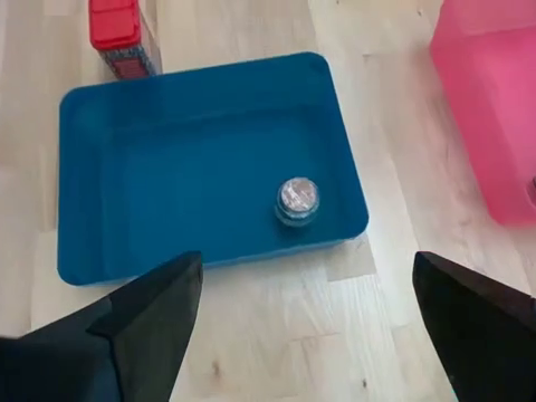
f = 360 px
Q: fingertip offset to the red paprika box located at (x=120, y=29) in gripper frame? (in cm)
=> 15.7 centimetres to the left, then 8.9 centimetres up, then 27.9 centimetres forward
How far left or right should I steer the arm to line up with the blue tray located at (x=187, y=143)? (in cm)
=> 10.6 centimetres to the left
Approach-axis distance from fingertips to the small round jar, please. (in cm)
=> 19.5 centimetres
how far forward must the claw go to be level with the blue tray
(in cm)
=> 29.4 centimetres
